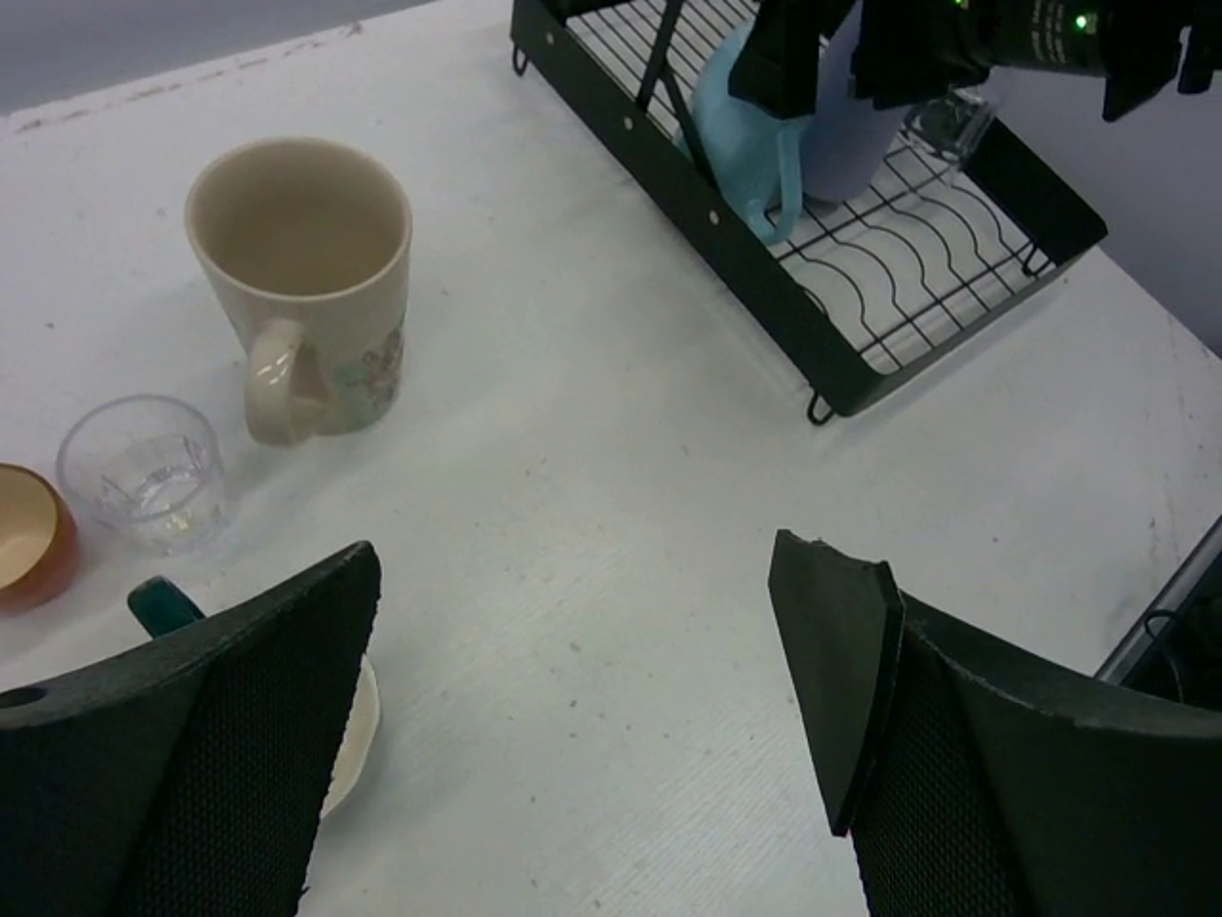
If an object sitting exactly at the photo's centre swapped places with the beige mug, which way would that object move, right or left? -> left
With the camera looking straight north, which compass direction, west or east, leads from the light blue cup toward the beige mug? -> west
